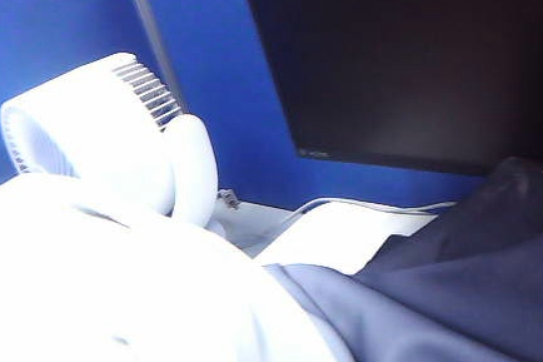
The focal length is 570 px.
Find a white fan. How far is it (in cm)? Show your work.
Pixel: (106, 125)
Edges: (18, 96), (212, 153)
Span in pixels = sqrt((212 - 18)^2 + (153 - 96)^2) = 202 px
Actual span: about 23.8 cm
Distance from the camera = focal length * actual span / span in pixels = 570 * 23.8 / 202 = 67.2 cm
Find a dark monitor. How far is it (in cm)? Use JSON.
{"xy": [452, 26], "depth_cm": 37.8}
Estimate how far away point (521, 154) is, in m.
0.396
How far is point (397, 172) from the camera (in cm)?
69.8
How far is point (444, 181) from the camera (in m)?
0.634
